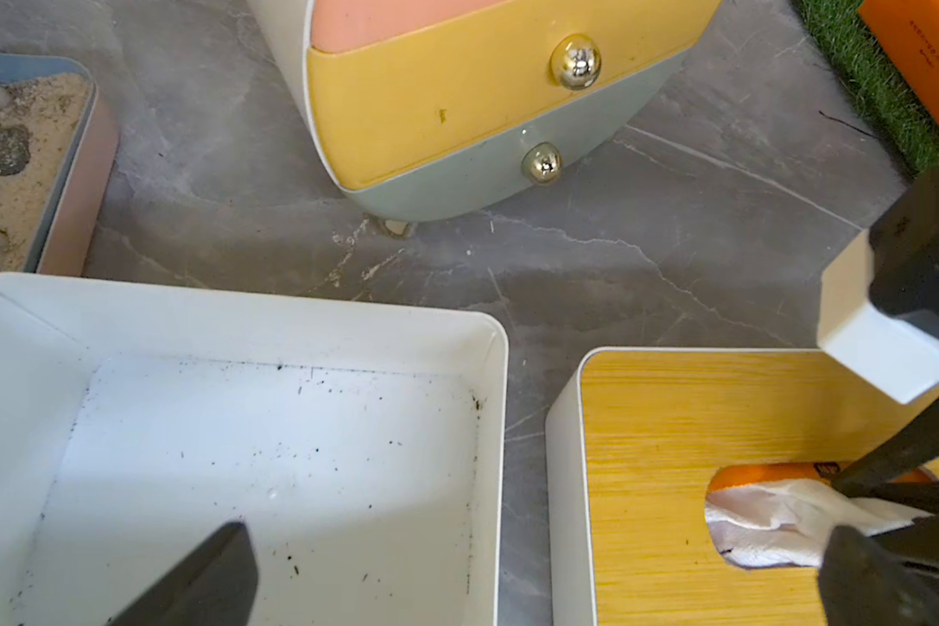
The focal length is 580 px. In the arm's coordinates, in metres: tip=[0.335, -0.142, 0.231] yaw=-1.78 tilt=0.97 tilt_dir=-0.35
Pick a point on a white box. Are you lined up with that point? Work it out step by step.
White box: at (117, 415)
Going straight down, the gripper lands at: (443, 559)
Error right in the image ~ -0.166 m
Error up in the image ~ 0.061 m
Image right, in the arm's axes = (cos(yaw), sin(yaw)) = (cos(-1.78), sin(-1.78)) = (-0.208, -0.978)
Image up, in the arm's axes = (-sin(yaw), cos(yaw)) = (0.978, -0.208)
Move = error right * image right + error up * image up = -0.166 * (-0.208, -0.978) + 0.061 * (0.978, -0.208) = (0.094, 0.150) m
Target = tip + move = (0.335, -0.142) + (0.094, 0.150) = (0.429, 0.008) m
Length of the move = sqrt(0.094**2 + 0.150**2) = 0.177 m
Lined up (within 0.02 m)? 0.177 >= 0.02, so no
